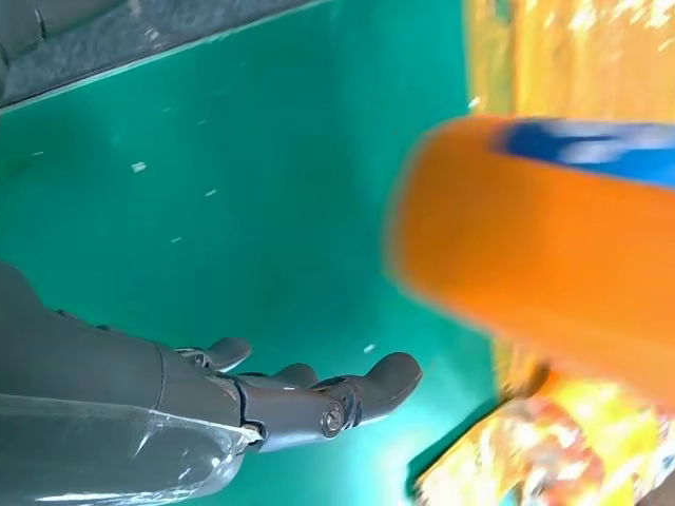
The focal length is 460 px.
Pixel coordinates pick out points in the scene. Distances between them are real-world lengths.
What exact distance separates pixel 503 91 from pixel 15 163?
0.820 ft

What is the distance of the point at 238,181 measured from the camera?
0.204 metres

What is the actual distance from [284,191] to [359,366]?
128 mm

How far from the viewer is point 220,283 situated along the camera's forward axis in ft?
0.710

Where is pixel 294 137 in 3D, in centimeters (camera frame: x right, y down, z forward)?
(-2.0, -5.4, 21.2)

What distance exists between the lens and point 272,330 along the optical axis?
24.2cm

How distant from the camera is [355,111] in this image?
0.226 m

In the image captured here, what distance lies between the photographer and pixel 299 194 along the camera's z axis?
0.733 feet

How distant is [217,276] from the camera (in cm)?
21.4

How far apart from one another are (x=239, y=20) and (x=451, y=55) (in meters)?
0.118

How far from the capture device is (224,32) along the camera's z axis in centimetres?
18.1

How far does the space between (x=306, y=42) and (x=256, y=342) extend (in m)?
0.148

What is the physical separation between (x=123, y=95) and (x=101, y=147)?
22 millimetres

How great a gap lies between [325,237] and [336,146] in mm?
48

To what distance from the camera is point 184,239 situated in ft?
0.653

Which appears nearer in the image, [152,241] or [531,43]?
[152,241]

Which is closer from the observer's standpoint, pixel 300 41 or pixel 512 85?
pixel 300 41

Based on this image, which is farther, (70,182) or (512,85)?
(512,85)

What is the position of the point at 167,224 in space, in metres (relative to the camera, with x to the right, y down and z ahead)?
(-0.074, -0.013, 0.193)

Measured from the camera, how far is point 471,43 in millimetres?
250

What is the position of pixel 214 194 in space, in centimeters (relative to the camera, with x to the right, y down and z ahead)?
(-5.5, -2.6, 20.0)
